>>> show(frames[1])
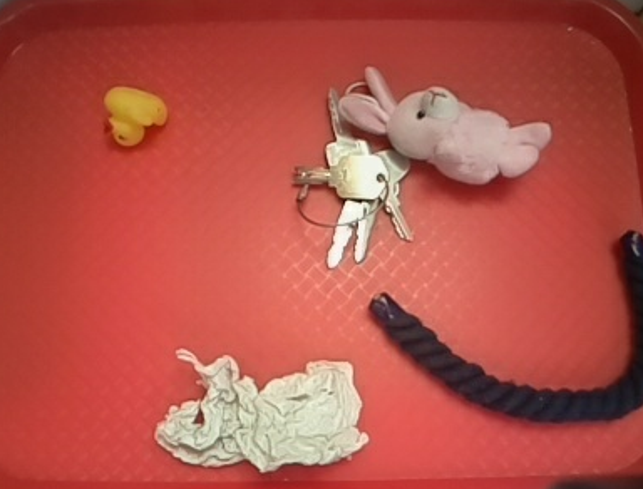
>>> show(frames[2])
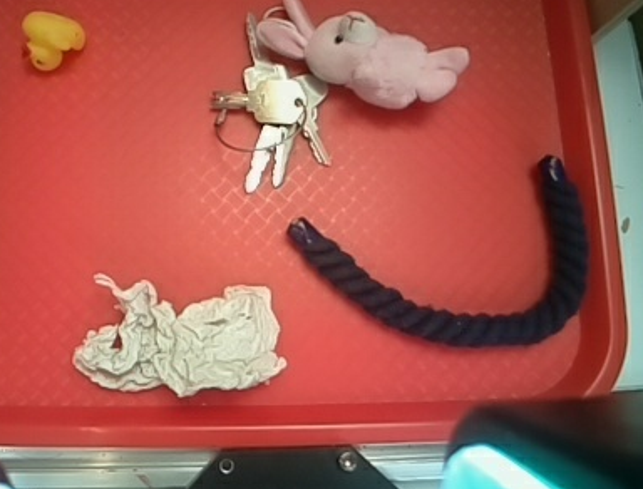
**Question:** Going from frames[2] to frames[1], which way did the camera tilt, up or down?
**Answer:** Up.

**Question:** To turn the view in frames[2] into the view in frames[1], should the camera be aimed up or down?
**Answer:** Up.

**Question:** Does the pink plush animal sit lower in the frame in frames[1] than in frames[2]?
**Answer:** Yes.

